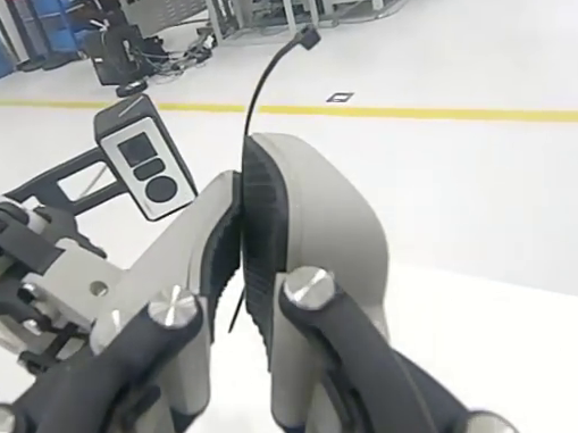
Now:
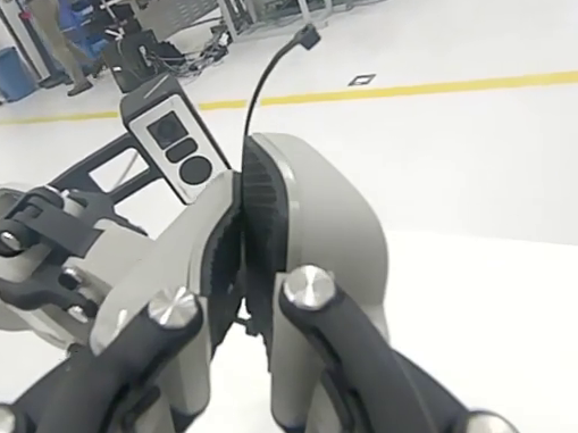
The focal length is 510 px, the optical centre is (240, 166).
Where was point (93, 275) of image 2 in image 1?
[50, 293]
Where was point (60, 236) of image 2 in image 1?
[22, 253]
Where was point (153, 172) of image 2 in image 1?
[120, 186]
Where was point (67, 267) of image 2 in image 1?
[26, 282]
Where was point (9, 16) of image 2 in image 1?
out of view
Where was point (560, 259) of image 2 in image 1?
[500, 297]
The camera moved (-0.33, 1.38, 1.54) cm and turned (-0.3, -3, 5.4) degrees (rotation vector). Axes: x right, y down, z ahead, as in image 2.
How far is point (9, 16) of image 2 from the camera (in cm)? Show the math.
In image 1: out of view, so can't triangulate
Depth ~ 478.8 cm
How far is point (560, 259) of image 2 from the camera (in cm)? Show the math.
In image 1: (500, 297)
Lens distortion: small
With the camera's turn undone = (500, 297) rotated by (0.3, 3, -5.4) degrees = (546, 271)
Disparity in x = 546 - 560 = -14 px
Pixels from centre = 546 - 240 = 306 px
Depth = (focal length * move right - pixels from centre * move ahead) / disparity = (510 * (-0.33) - 306 * 1.54) / (-14) = (-168.3 - 471.24) / (-14) = -639.54 / (-14) = 45.7 cm
